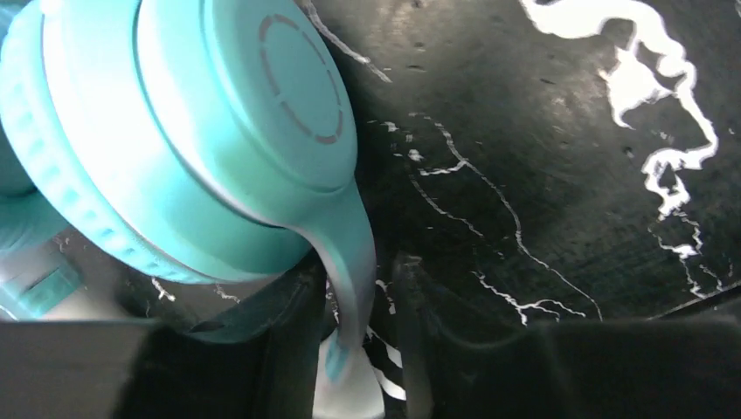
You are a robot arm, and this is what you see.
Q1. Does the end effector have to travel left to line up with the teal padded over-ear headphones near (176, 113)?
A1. Yes.

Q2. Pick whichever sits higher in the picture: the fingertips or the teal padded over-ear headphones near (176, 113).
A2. The teal padded over-ear headphones near (176, 113).

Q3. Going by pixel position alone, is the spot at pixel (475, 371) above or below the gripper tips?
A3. Below.

